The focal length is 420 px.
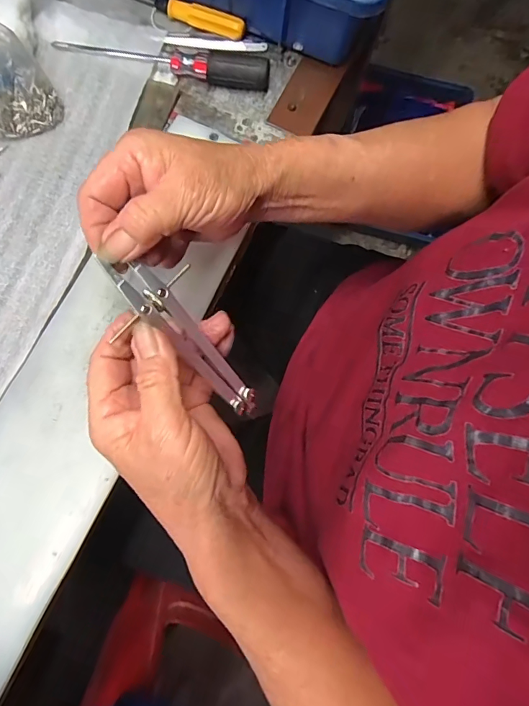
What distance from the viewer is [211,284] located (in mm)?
301

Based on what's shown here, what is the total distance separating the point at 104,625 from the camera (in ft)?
3.079

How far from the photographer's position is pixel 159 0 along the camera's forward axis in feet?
1.115

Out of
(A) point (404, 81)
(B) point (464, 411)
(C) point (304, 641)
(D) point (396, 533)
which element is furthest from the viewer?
(A) point (404, 81)

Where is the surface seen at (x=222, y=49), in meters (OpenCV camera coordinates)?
(-0.037, -0.263, 0.344)

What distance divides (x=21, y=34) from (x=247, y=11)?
18.2 centimetres

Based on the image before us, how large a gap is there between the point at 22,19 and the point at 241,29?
17.6cm

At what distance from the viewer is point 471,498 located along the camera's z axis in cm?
17.5

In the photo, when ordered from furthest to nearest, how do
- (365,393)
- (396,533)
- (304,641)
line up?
(365,393) → (304,641) → (396,533)

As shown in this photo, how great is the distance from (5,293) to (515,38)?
1.657 m

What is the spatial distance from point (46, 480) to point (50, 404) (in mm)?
48

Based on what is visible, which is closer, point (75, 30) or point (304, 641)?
point (304, 641)

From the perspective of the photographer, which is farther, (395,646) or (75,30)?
(75,30)

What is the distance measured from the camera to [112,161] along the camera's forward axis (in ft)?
0.629

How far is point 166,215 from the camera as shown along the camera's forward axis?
19.1 centimetres

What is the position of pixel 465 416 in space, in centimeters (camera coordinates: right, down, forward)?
(7.8, 2.4, 17.4)

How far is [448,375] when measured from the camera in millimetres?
193

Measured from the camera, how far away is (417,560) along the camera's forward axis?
0.620 feet

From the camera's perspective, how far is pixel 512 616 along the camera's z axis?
0.150 m

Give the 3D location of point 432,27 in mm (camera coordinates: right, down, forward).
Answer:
(501, -978, 1228)

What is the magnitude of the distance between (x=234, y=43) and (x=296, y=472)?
1.148 ft

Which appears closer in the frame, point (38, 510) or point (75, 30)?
point (38, 510)

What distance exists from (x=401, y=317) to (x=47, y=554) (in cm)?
25.3
